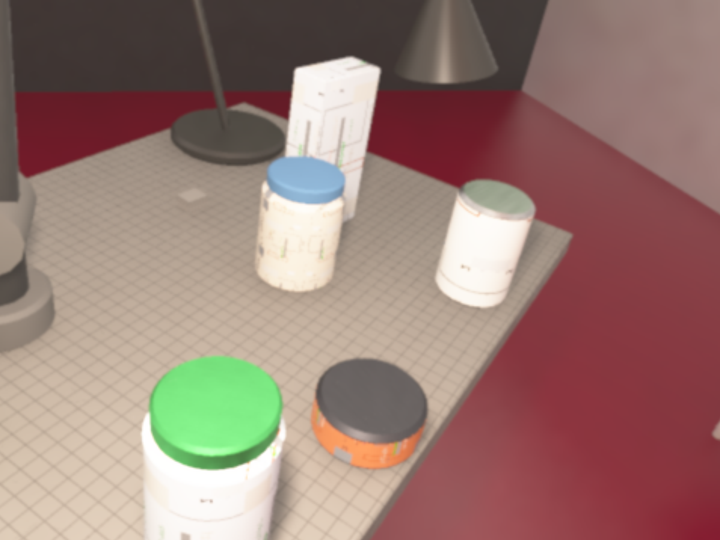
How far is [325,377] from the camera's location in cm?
50.0

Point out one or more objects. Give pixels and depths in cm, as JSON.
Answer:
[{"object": "can", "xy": [483, 243], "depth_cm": 62.0}, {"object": "jar", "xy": [210, 477], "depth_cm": 30.9}, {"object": "box", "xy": [334, 118], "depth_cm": 65.1}]

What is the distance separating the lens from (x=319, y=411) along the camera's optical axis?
0.48 meters

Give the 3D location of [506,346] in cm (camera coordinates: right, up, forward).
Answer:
(46.8, -24.2, 213.8)

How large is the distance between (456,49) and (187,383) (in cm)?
52.8

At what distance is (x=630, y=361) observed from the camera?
217.9 cm

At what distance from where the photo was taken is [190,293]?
61.1cm

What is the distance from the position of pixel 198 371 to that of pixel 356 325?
0.29 metres

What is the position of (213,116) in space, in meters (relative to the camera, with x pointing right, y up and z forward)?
(-0.204, 0.213, 0.905)

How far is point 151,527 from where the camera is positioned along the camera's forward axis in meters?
0.34

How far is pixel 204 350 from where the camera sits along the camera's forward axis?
55.3 centimetres

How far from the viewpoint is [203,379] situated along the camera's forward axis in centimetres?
33.4

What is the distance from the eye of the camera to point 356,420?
471 mm
